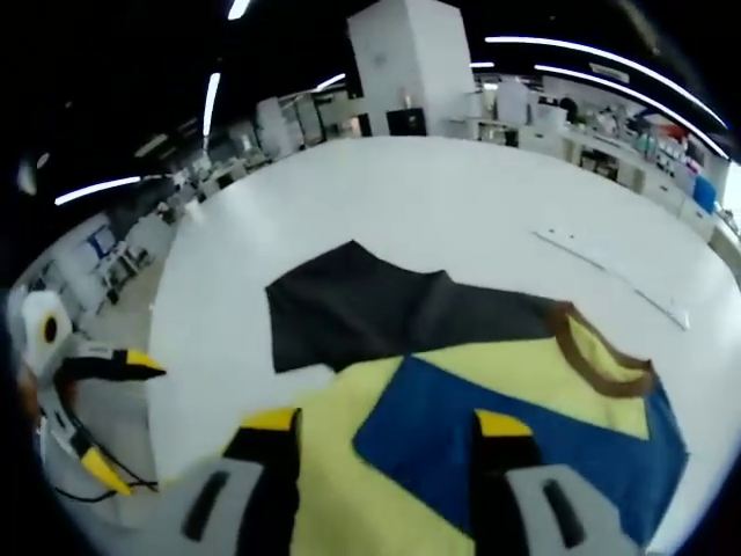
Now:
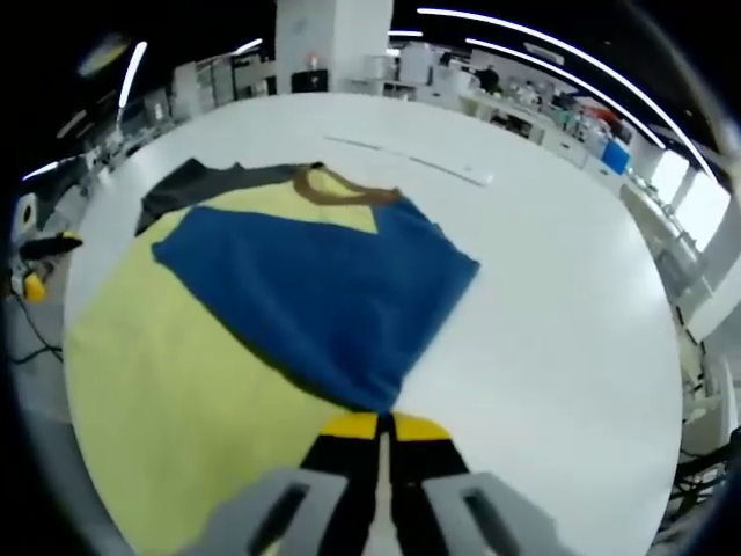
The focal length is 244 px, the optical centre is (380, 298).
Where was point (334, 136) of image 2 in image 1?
[537, 229]
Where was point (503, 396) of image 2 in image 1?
out of view
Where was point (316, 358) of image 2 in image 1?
out of view
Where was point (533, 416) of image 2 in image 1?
out of view
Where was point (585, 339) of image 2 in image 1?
out of view
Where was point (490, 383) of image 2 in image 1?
out of view
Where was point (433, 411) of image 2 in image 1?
out of view
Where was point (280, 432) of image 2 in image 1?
out of view
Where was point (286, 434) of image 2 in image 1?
out of view
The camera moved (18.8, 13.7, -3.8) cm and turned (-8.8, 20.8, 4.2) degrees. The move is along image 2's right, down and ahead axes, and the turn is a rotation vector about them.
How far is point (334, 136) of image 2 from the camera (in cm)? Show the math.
Match in image 1: (537, 229)
Lens distortion: too large to triangulate
Estimated depth ≈ 36.7 cm
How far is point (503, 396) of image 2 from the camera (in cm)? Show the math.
Match in image 1: out of view, so can't triangulate
Estimated depth ≈ 13.2 cm
